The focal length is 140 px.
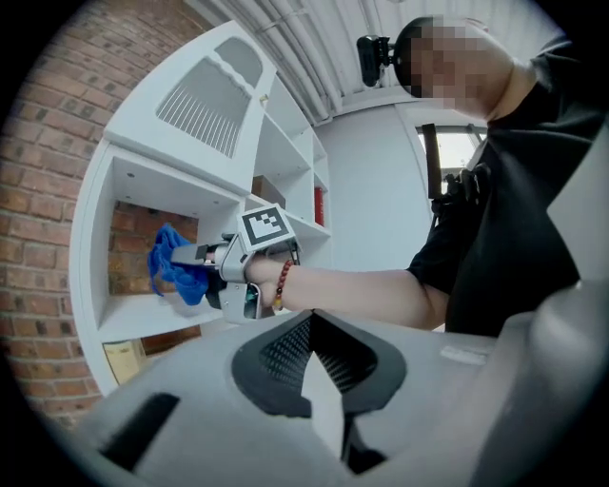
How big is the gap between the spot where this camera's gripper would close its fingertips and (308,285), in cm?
6.9

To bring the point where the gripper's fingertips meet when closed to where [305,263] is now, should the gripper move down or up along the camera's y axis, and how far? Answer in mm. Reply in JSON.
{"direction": "down", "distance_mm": 106}

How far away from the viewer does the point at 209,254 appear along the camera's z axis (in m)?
0.172

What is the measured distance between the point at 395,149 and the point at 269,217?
1.496 metres

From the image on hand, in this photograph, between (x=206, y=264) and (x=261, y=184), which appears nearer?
(x=206, y=264)

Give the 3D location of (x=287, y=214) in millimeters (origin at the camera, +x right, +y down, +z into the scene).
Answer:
(-71, -96, 497)

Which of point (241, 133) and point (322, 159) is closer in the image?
point (241, 133)

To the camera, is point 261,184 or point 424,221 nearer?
point 261,184

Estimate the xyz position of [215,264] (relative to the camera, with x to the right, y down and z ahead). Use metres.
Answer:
(-0.119, 0.030, 0.166)

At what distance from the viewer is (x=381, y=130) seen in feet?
3.793

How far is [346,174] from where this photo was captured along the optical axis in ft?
4.168

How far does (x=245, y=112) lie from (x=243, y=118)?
0.027 metres

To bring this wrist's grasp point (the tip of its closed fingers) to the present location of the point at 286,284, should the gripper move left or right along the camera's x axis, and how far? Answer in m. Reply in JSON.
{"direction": "left", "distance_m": 0.036}

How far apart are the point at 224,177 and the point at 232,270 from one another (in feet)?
0.679

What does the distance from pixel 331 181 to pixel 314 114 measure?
75.8cm

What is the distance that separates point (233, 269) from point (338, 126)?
1861mm

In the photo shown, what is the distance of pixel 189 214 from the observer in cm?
36.1

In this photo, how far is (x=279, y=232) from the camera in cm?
18.3

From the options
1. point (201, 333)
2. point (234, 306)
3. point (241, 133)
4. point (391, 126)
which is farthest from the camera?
point (391, 126)

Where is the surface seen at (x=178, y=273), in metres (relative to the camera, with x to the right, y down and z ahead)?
(-0.175, 0.043, 0.153)

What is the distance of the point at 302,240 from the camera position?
3.431 ft

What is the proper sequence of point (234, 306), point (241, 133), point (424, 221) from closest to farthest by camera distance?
point (234, 306)
point (241, 133)
point (424, 221)

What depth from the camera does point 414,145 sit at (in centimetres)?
101.4

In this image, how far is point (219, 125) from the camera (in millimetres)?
236

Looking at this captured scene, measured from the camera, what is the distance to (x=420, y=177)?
991 mm

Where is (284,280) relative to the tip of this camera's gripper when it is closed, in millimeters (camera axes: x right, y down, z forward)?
(-39, -3, 72)

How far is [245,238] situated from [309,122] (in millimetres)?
1811
